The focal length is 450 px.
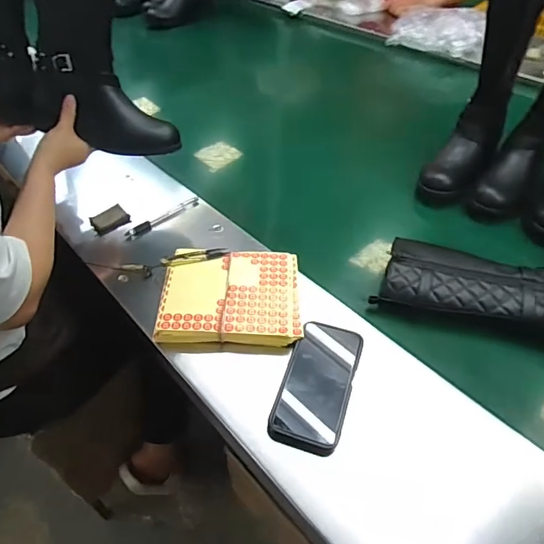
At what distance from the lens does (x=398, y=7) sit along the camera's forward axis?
1.467 metres

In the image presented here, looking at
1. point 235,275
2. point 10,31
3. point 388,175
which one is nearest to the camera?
point 235,275

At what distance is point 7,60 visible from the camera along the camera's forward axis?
0.727 metres

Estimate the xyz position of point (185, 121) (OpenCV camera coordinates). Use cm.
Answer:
(-38.0, -64.2, 193.5)

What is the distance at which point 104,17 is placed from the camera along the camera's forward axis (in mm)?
686

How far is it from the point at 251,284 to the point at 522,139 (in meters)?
0.533

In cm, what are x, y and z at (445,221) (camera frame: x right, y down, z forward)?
(30.1, -8.6, 84.3)

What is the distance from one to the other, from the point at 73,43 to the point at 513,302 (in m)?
0.745

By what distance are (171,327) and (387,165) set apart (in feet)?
3.682

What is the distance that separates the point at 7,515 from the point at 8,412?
22.6 cm

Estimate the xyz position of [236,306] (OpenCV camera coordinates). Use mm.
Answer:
(-51, 48, 605)

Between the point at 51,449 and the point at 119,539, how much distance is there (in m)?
0.437

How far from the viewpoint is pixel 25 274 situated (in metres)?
0.545

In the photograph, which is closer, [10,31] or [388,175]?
[10,31]

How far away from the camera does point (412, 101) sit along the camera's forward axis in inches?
55.72

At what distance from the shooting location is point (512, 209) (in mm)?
798

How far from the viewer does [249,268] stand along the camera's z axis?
2.155 feet

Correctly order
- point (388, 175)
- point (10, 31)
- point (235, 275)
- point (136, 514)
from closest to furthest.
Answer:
point (235, 275) < point (10, 31) < point (136, 514) < point (388, 175)

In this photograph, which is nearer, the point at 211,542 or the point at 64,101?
the point at 64,101

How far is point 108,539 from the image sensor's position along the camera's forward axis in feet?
3.518

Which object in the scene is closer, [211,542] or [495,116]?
[495,116]

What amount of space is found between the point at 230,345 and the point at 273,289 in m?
0.102

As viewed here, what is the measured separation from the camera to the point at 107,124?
706mm
